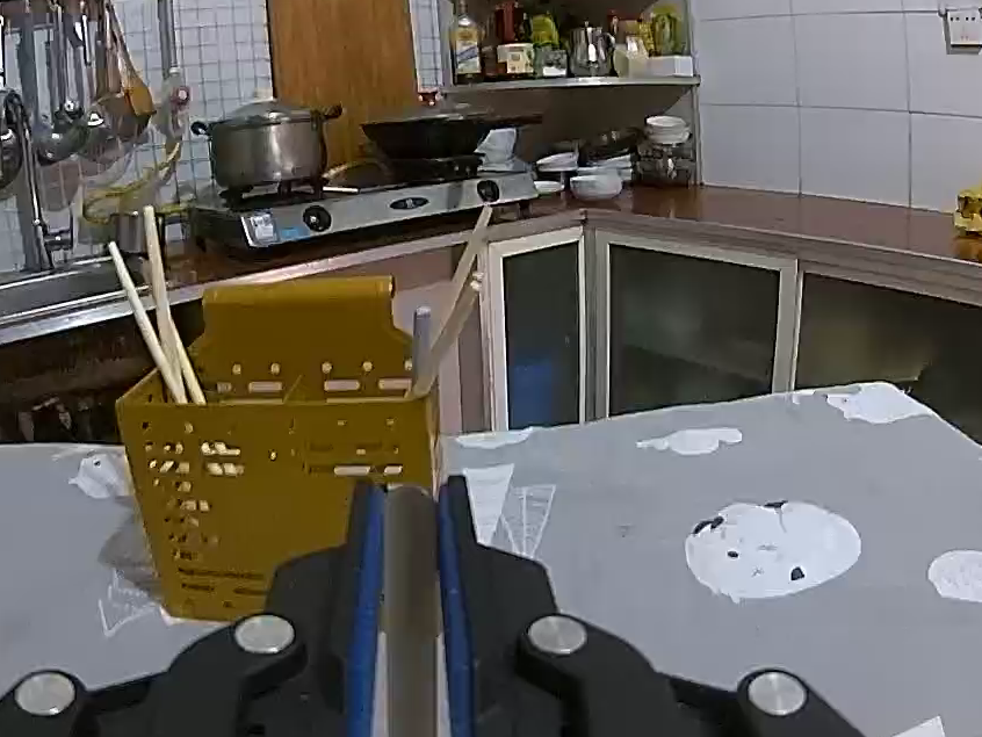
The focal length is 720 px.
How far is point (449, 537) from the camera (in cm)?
10.9
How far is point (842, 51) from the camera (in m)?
1.497
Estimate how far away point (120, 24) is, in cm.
150.9
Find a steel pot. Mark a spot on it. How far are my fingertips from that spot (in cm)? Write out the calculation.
Where the fingertips would meet: pixel (412, 509), depth: about 12.9 cm
Steel pot: pixel (271, 143), depth: about 138.3 cm
Forward = object depth - fingertip depth = 138.3 - 12.9 = 125.4 cm
Right of the fingertips: about -27.0 cm
Down from the fingertips: about -37.1 cm
Straight-line distance = sqrt(forward^2 + right^2 + down^2) = sqrt(125.4^2 + (-27.0)^2 + (-37.1)^2) = 133.5 cm
